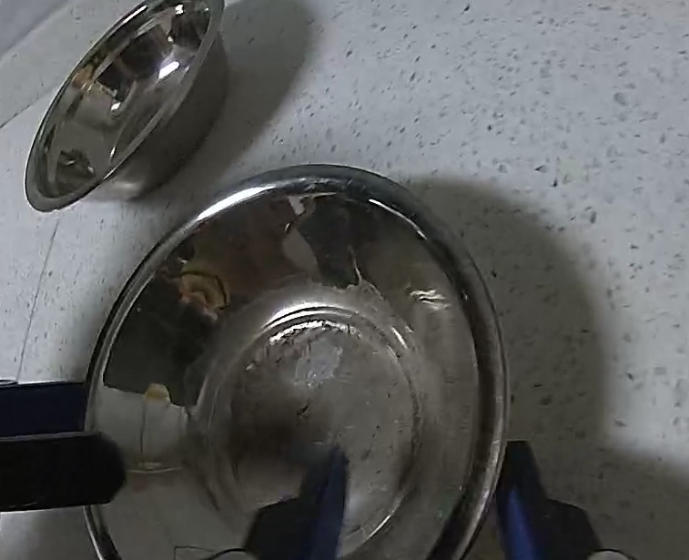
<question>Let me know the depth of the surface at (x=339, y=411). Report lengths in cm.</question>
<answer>14.4 cm</answer>
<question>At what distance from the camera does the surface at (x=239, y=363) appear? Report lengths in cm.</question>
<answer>16.0 cm</answer>
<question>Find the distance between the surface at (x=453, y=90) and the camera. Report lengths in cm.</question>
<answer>17.4 cm</answer>
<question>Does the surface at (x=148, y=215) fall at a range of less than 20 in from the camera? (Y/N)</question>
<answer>Y</answer>
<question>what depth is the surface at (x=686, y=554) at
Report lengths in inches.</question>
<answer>3.7 in</answer>
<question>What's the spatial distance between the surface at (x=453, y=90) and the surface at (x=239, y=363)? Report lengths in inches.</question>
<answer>4.3 in</answer>
